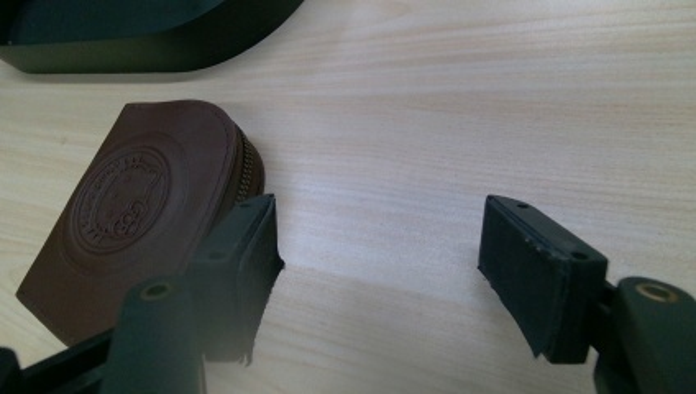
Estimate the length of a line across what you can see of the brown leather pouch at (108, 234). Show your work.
True size ≈ 10.9 cm
Endpoints: (32, 311), (226, 117)
Size in pixels = √((226 - 32)² + (311 - 117)²) = 274 px
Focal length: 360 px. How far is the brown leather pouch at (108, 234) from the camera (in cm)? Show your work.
Depth = focal length × true size / size in pixels = 360 × 10.9 / 274 = 14.3 cm
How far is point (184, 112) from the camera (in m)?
0.159
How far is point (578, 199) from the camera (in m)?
0.121
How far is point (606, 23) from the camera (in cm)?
14.0
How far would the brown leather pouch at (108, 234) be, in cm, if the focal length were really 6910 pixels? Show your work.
Depth = focal length × true size / size in pixels = 6910 × 10.9 / 274 = 274.9 cm
